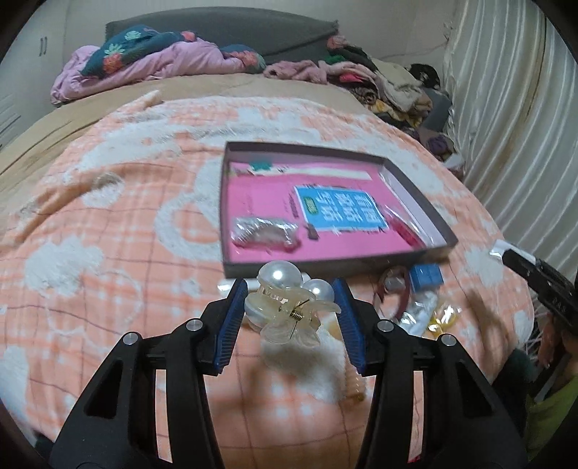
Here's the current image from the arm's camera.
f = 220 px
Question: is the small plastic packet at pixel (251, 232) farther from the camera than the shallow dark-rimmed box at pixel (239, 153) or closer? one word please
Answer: closer

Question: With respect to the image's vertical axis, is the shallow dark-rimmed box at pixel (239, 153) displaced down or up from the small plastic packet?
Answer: up

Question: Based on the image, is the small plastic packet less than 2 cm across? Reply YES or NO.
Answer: NO

